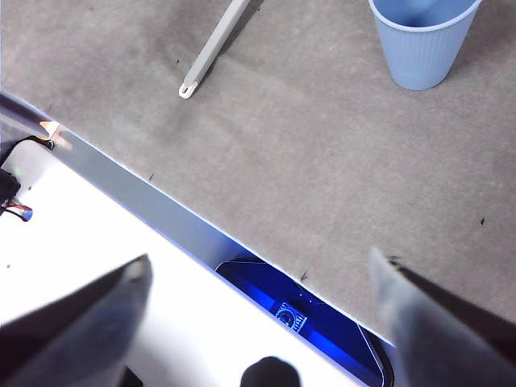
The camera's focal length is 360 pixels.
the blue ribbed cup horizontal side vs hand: right
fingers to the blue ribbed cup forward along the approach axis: 172 mm
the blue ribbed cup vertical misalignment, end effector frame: 85 mm up
